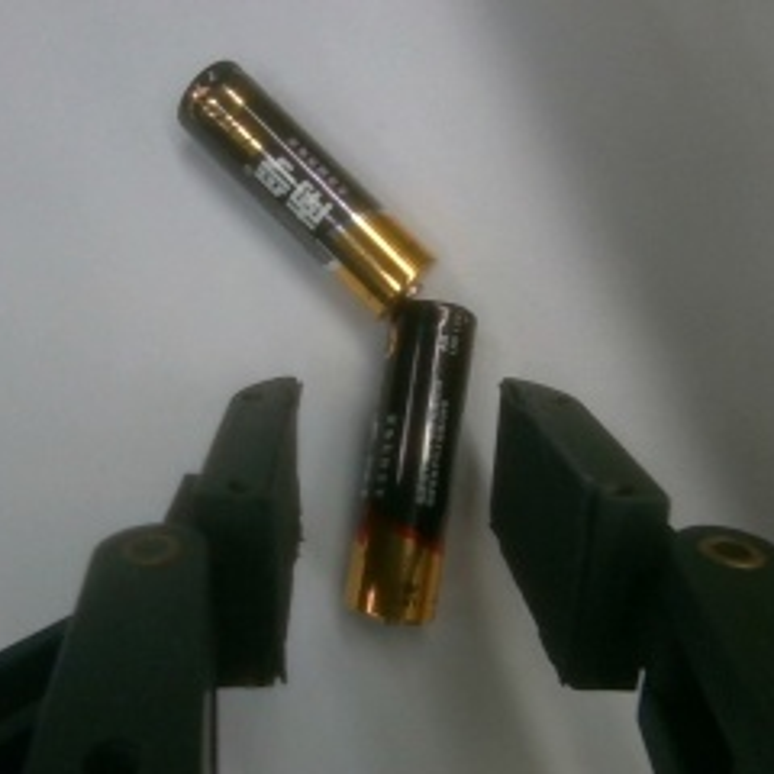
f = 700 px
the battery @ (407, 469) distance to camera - 4.1 in.
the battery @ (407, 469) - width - 0.5 in.
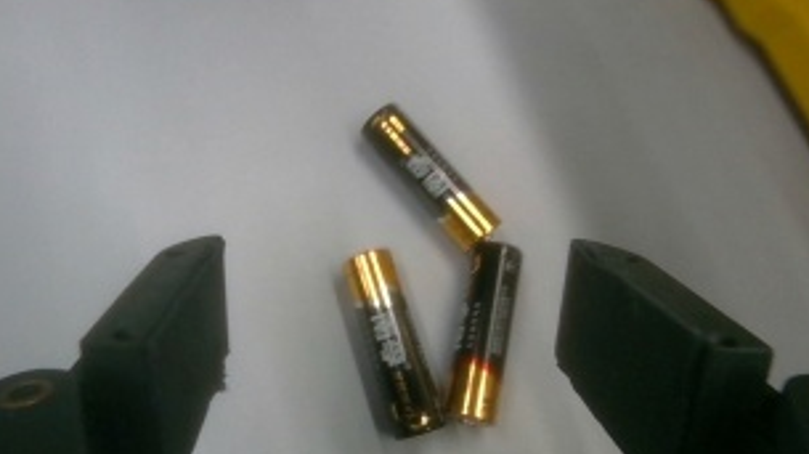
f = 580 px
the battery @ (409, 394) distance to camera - 5.6 in.
